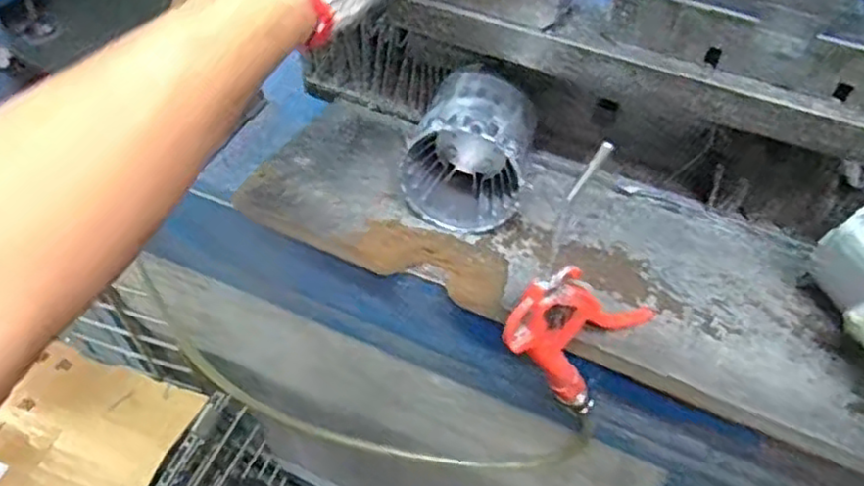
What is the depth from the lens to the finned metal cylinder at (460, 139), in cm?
52.2
